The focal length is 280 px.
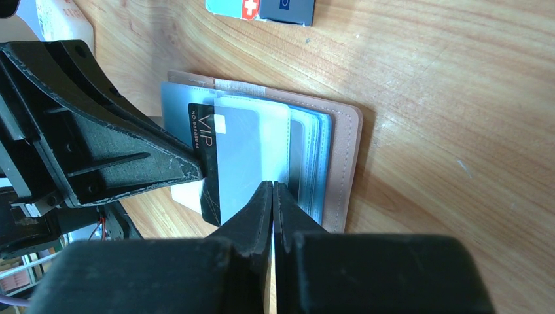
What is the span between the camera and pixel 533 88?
0.273 ft

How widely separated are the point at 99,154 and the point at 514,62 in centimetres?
20.8

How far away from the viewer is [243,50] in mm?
163

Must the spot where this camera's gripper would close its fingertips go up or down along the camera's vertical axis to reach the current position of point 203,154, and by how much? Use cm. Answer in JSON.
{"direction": "up", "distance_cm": 1.9}

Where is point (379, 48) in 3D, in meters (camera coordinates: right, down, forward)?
(0.042, -0.043, 0.111)

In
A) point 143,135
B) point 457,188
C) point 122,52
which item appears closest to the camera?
point 457,188

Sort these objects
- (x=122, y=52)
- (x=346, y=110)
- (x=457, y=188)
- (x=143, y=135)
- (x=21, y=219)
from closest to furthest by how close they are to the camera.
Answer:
(x=457, y=188), (x=346, y=110), (x=143, y=135), (x=122, y=52), (x=21, y=219)

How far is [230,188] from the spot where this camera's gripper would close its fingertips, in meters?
0.033

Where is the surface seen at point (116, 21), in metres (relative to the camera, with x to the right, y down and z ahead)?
(-0.156, -0.132, 0.274)

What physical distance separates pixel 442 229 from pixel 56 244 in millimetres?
467

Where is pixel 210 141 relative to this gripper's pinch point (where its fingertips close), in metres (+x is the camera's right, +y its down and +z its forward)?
(-0.034, -0.027, 0.024)

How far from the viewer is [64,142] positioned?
168mm

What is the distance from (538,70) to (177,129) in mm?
183

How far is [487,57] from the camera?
0.291 feet

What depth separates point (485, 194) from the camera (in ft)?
0.320

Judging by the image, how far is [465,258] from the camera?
0.033 m

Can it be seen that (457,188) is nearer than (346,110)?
Yes

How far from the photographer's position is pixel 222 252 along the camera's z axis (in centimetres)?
3.3

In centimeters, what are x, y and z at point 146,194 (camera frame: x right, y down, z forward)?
(-14.9, 4.6, 32.5)

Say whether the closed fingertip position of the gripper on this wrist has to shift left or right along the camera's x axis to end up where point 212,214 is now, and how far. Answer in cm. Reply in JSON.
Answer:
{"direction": "left", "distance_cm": 3.7}

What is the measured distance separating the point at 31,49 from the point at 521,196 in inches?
9.20

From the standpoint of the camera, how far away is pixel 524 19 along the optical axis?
3.20 inches

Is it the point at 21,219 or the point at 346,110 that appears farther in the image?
the point at 21,219

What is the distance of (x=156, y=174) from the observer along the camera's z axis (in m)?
0.182

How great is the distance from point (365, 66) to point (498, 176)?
0.062 meters

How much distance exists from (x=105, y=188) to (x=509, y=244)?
214 mm
